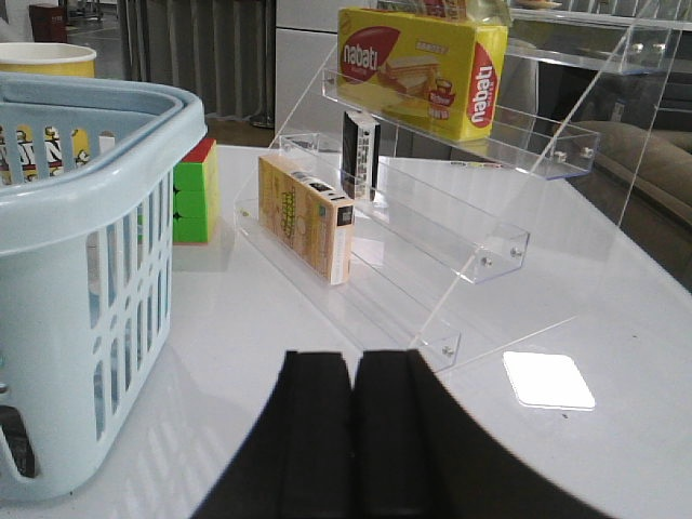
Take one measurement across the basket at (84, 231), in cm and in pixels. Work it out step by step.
True span ~ 24.3 cm
Edges: (102, 80), (102, 461)
Span in pixels = 461 - 80 = 381 px
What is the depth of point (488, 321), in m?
0.471
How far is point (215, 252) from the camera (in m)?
0.552
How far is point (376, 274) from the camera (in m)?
0.531
